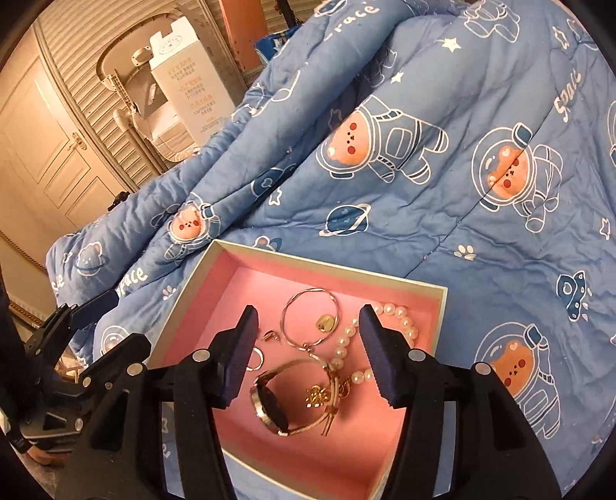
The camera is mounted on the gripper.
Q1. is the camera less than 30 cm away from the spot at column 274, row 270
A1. yes

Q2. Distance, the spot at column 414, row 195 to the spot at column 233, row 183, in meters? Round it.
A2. approx 0.17 m

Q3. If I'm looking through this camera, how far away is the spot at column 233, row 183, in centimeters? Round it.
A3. About 23 cm from the camera.

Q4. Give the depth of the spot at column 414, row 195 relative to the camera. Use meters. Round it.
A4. It's about 0.19 m away.

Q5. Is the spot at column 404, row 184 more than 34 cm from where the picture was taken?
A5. no

